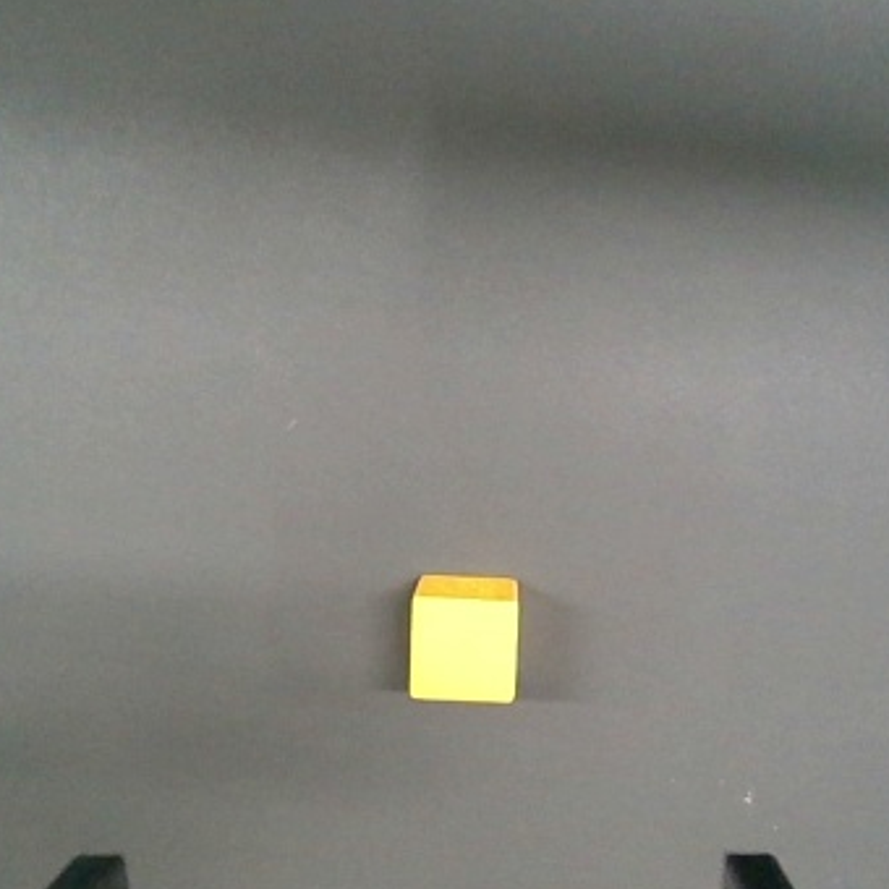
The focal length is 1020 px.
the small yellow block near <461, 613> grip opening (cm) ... 4.9
